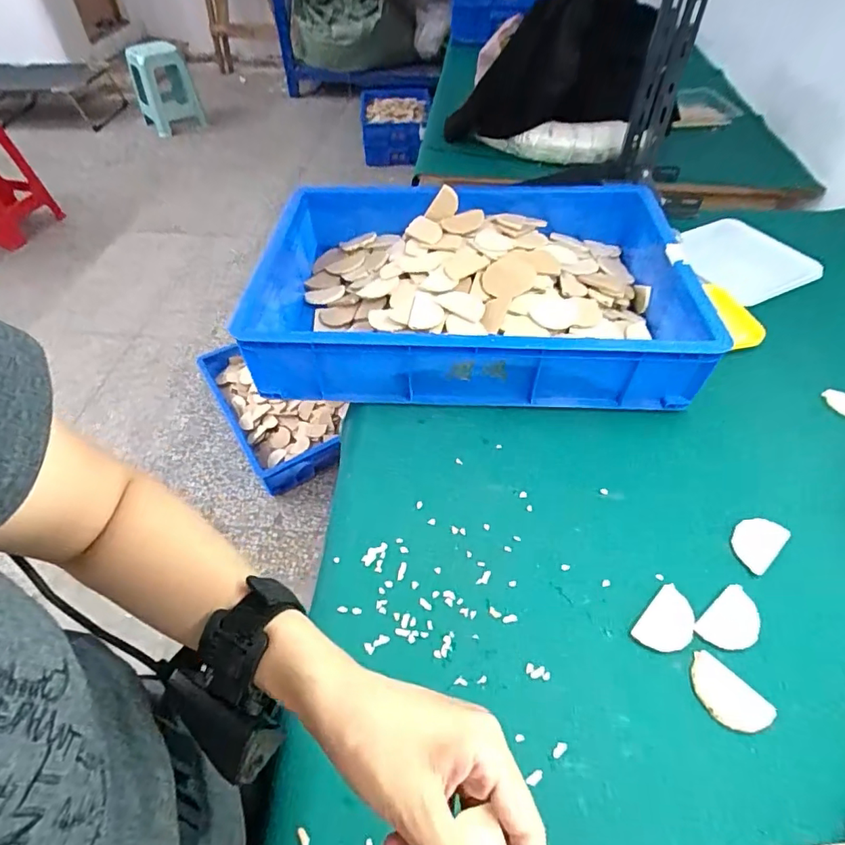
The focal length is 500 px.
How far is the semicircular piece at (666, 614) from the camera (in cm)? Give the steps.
Edges: (681, 593), (642, 645)
Real size ≈ 6.4 cm
Size in pixels = √((681 − 642)² + (645 − 593)²) = 65 px
Distance = focal length × real size ÷ size in pixels = 500 × 6.4 ÷ 65 = 49.2 cm
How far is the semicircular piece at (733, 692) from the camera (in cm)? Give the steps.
Edges: (691, 660), (770, 726)
Real size ≈ 9.2 cm
Size in pixels = √((770 − 691)² + (726 − 660)²) = 103 px
Distance = focal length × real size ÷ size in pixels = 500 × 9.2 ÷ 103 = 44.7 cm
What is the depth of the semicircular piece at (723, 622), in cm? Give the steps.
Edges: (748, 596), (707, 643)
Real size ≈ 6.2 cm
Size in pixels = √((748 − 707)² + (643 − 596)²) = 62 px
Distance = focal length × real size ÷ size in pixels = 500 × 6.2 ÷ 62 = 50.0 cm
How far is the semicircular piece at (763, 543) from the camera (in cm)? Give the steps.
Edges: (781, 525), (749, 572)
Real size ≈ 6.2 cm
Size in pixels = √((781 − 749)² + (572 − 525)²) = 57 px
Distance = focal length × real size ÷ size in pixels = 500 × 6.2 ÷ 57 = 54.4 cm
